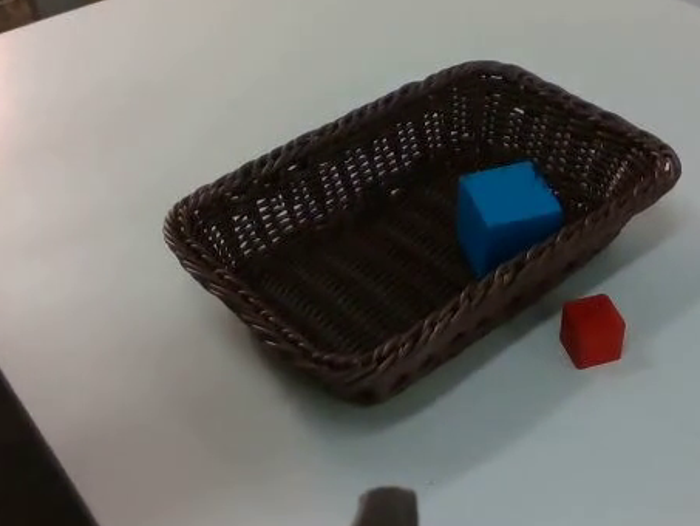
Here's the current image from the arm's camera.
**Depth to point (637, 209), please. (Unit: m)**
About 0.57 metres.

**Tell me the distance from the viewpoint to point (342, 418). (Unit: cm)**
53 centimetres.

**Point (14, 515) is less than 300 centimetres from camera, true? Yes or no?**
yes

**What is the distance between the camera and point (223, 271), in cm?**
Depth: 53 centimetres.

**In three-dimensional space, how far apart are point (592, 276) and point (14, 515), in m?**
Estimated: 1.04 metres.

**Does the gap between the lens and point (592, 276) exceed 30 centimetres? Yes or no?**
yes

